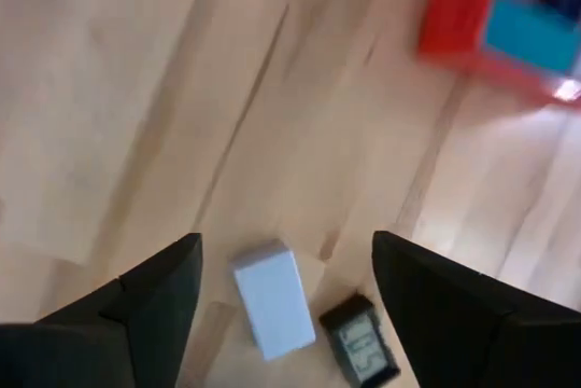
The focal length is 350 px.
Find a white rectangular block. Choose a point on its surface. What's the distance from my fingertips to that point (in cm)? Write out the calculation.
Where the fingertips would meet: at (295, 250), depth ≈ 10.9 cm
White rectangular block: at (267, 275), depth ≈ 19.3 cm
Ahead = object depth - fingertip depth = 19.3 - 10.9 = 8.4 cm
Right of the fingertips ≈ -0.7 cm
Down from the fingertips ≈ 2.8 cm
Total distance = sqrt(ahead^2 + right^2 + down^2) = sqrt(8.4^2 + (-0.7)^2 + 2.8^2) = 8.9 cm
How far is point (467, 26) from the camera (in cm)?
16.9
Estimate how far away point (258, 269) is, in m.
0.19
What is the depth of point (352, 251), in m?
0.22
